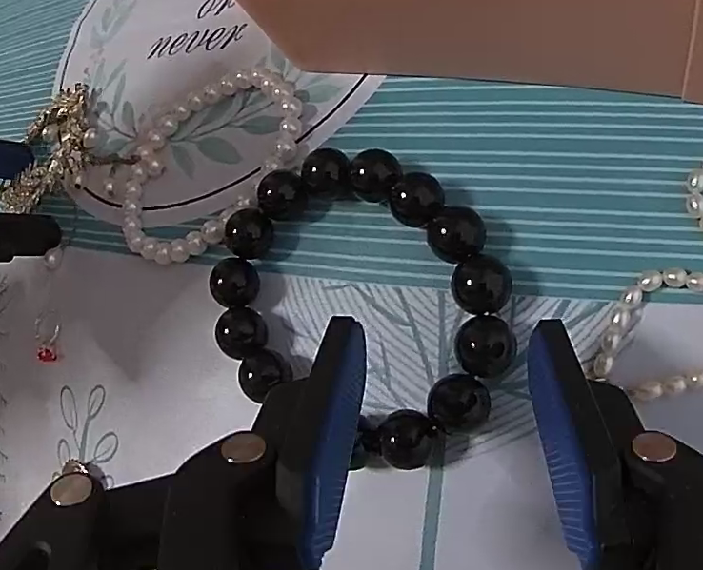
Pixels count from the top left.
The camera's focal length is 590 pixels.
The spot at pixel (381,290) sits 16.5 cm from the camera.
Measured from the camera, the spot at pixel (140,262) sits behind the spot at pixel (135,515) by 12.6 cm.
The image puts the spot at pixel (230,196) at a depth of 19.5 cm.
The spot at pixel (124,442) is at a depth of 18.9 cm.
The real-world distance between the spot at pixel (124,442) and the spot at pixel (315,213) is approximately 10.4 cm.
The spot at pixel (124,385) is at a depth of 19.4 cm.
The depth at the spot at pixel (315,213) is 18.0 cm.
